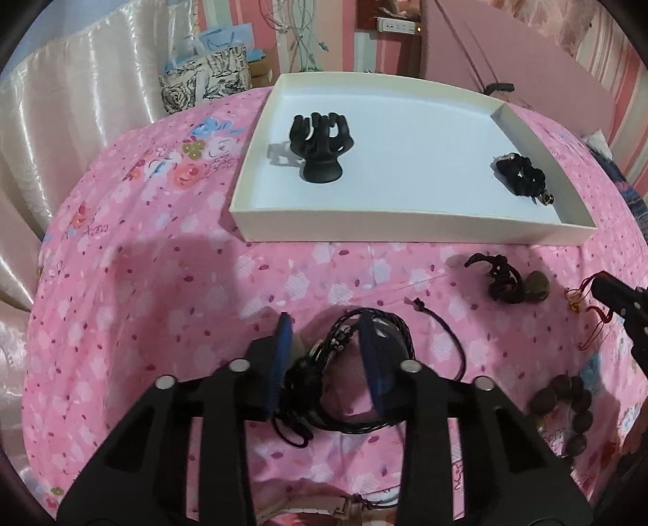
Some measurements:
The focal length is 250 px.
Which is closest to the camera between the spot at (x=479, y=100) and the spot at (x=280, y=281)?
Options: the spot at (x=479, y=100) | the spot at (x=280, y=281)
the spot at (x=280, y=281)

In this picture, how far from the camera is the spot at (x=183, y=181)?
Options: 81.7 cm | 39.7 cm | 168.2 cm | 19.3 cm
19.3 cm

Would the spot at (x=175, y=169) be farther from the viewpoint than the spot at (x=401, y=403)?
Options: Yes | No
Yes

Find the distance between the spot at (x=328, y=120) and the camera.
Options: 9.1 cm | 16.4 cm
16.4 cm

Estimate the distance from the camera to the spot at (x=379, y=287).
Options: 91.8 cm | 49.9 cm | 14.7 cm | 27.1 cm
14.7 cm

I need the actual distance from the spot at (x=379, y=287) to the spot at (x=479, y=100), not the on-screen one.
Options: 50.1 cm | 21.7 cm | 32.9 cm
32.9 cm

